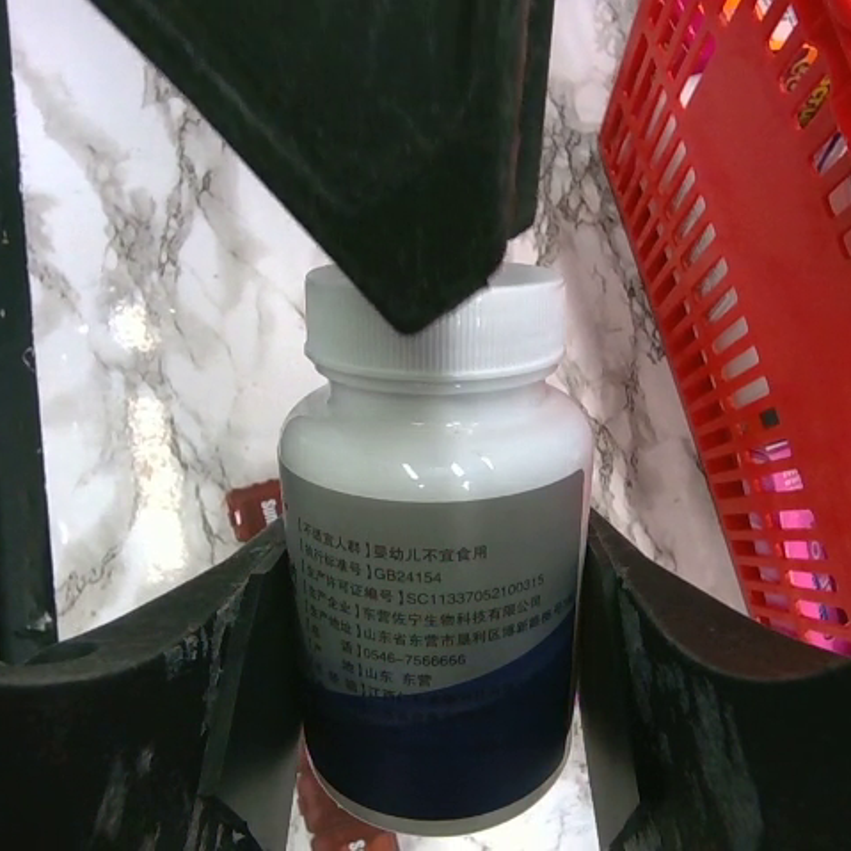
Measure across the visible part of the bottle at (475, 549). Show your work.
True size ~ 4.5 cm
Endpoints: (290, 549), (583, 549)
Size in pixels = 583 - 290 = 293 px
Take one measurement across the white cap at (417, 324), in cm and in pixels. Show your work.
True size ~ 3.6 cm
Endpoints: (308, 324), (564, 324)
Size in pixels = 564 - 308 = 256 px
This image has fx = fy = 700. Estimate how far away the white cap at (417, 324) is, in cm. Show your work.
Depth = focal length * true size / size in pixels = 700 * 3.6 / 256 = 9.8 cm
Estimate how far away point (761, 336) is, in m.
0.309
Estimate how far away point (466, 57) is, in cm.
5.4
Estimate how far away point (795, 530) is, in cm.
32.4
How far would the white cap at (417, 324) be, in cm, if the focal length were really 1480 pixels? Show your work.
Depth = focal length * true size / size in pixels = 1480 * 3.6 / 256 = 20.8 cm
